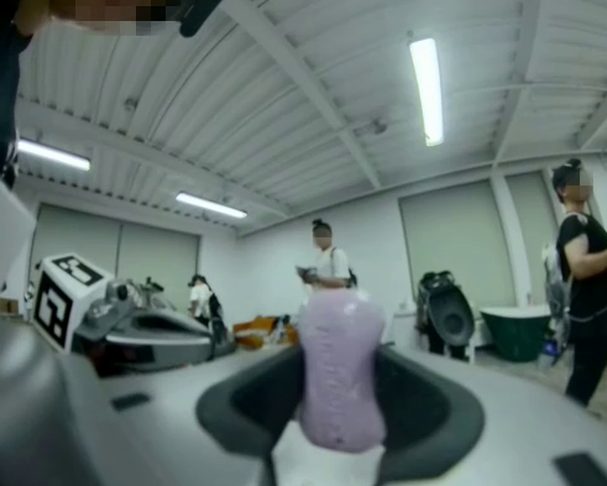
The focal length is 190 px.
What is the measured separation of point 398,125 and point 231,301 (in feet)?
15.922

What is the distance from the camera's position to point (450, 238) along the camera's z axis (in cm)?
225.8

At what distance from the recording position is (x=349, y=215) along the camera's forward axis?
329.1 centimetres

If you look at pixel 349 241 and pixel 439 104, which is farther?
pixel 349 241

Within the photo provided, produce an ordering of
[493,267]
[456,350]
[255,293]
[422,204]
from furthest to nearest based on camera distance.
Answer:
[255,293], [422,204], [493,267], [456,350]

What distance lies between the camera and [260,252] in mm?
4522

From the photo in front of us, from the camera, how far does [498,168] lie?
1.802 meters

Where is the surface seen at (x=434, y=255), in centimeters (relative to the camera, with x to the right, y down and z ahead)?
(197.7, 16.8, 237.2)

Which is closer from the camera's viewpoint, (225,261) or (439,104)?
(439,104)

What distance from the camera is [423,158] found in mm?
2277

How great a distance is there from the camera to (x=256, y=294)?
172.14 inches

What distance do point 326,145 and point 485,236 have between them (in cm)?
261.2

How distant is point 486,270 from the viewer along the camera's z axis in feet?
6.063

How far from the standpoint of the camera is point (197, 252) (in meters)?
4.357

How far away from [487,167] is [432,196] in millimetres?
1045

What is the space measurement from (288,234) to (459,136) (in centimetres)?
350.6

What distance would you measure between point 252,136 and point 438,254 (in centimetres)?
299.2

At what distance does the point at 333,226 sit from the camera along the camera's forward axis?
135.77 inches

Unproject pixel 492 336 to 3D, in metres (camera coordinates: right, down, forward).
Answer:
(2.223, 1.123, 1.348)

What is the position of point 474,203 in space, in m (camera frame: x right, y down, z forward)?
(2.559, -0.666, 2.089)

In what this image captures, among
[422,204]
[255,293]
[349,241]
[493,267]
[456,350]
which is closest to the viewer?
[456,350]

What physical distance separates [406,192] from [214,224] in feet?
14.519

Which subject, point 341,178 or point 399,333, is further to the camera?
point 341,178
